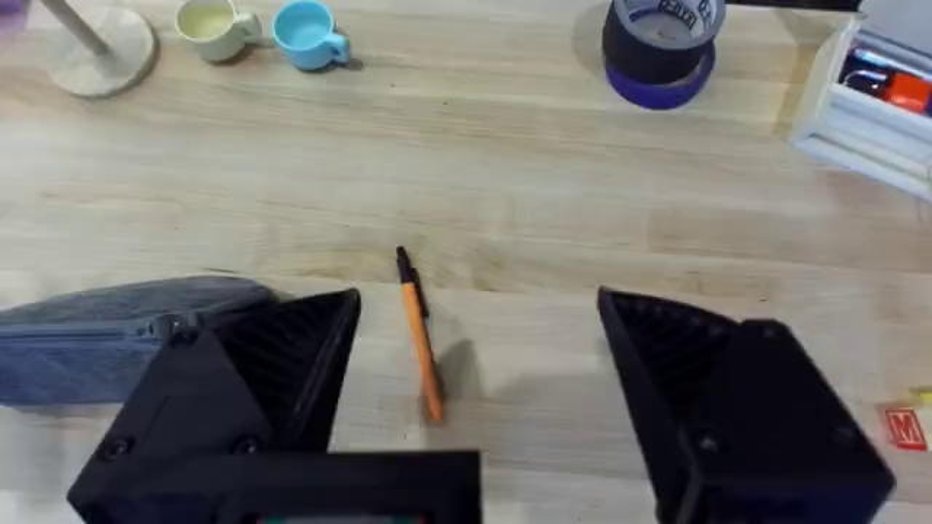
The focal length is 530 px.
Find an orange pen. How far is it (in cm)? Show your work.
Pixel: (420, 334)
Opposite edges: (404, 248), (437, 421)
Apparent span = sqrt((437 - 404)^2 + (421 - 248)^2) = 176 px
Physical span ≈ 14.3 cm
Depth = focal length * physical span / apparent span = 530 * 14.3 / 176 = 43.1 cm
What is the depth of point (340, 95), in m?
0.502
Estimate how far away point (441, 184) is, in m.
0.475
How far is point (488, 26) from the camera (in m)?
0.525
